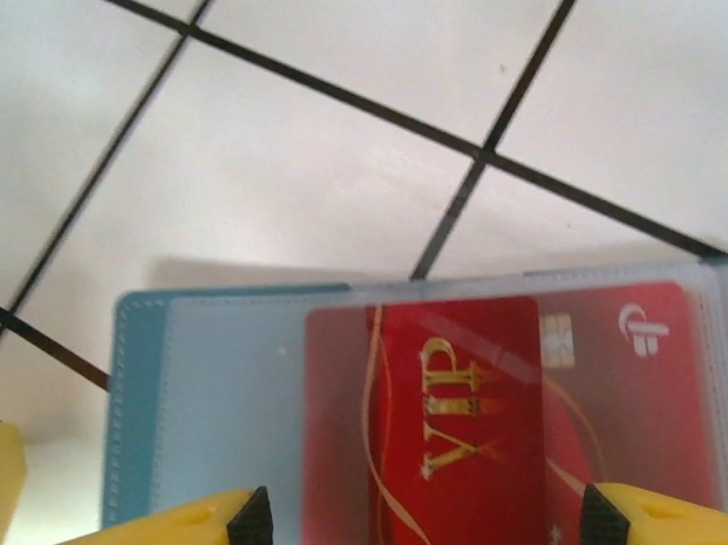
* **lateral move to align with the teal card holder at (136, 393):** Left 6.8 centimeters
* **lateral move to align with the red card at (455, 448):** Right 0.7 centimeters
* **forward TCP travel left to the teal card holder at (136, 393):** 3.8 centimeters
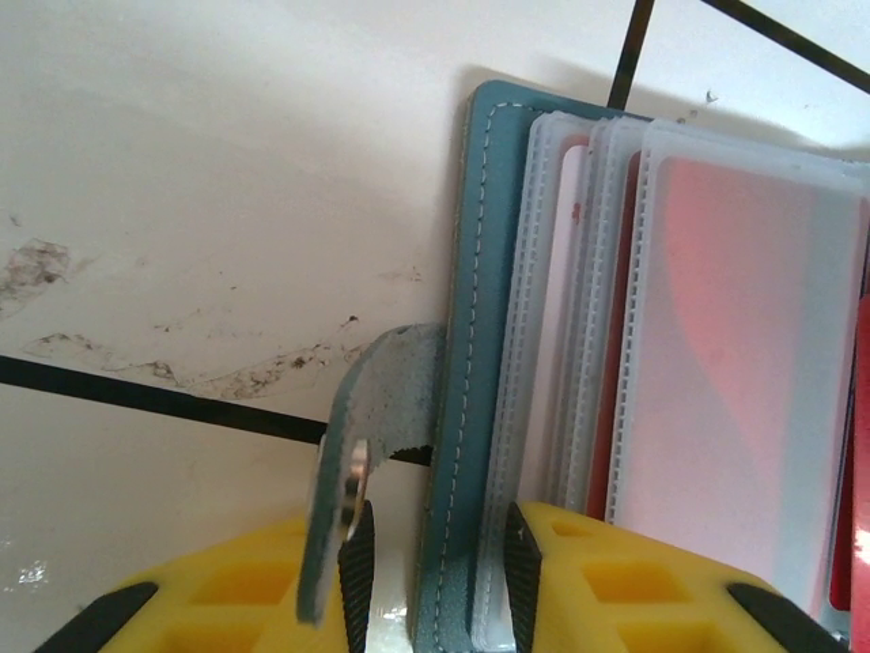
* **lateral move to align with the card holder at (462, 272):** Right 0.4 centimeters
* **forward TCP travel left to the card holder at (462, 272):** 1.6 centimeters
